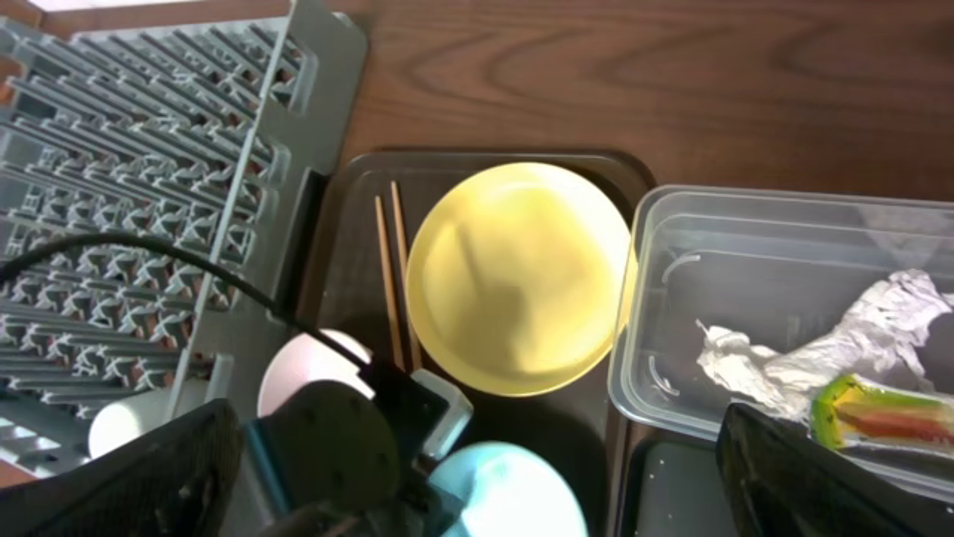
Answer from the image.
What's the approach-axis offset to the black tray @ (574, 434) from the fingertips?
About 20.0 cm.
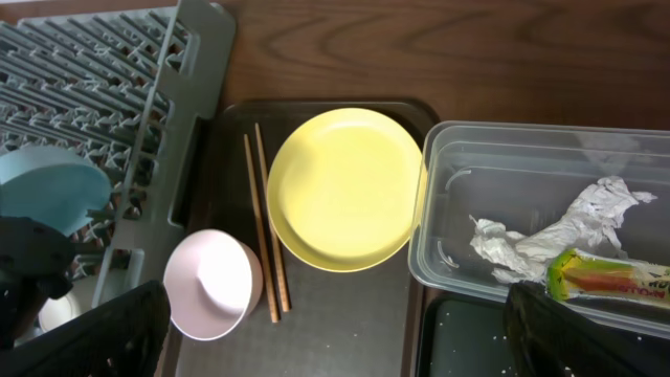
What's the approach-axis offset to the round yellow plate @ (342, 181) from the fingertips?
About 29.5 cm.
